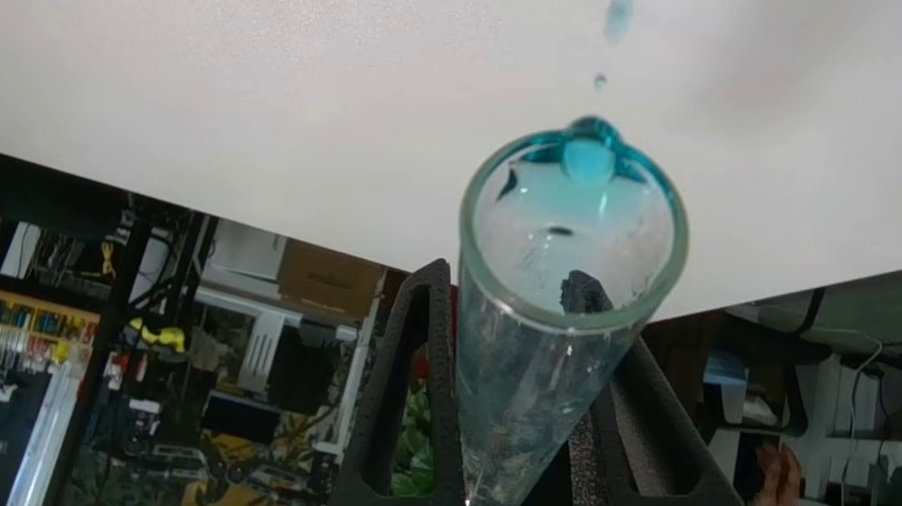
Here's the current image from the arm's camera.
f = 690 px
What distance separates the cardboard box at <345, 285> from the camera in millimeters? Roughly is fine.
2517
